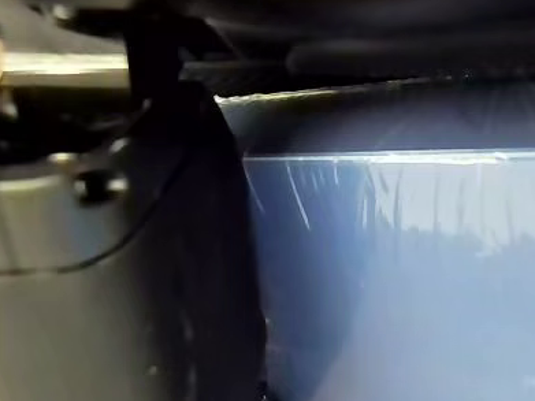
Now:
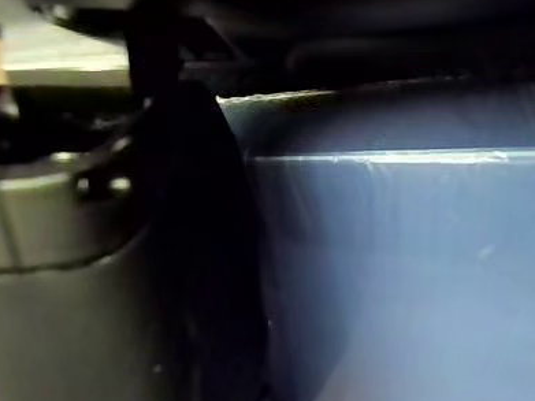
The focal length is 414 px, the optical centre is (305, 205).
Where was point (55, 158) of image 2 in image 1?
on the gripper
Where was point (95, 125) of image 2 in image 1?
on the gripper
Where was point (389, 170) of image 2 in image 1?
moved
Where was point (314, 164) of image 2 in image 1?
moved
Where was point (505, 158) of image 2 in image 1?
moved
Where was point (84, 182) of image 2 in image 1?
on the gripper
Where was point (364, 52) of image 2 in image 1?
on the gripper
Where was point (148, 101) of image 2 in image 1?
on the gripper
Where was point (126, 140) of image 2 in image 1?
on the gripper
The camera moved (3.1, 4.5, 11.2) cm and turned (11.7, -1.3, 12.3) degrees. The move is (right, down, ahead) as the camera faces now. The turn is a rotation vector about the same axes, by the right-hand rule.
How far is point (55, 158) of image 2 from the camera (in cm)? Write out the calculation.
Match in image 1: it moves with the camera, so can't triangulate
Depth by eye ≈ 4.6 cm
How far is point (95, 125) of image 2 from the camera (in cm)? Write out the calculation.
Match in image 1: it moves with the camera, so can't triangulate
Depth by eye ≈ 5.2 cm
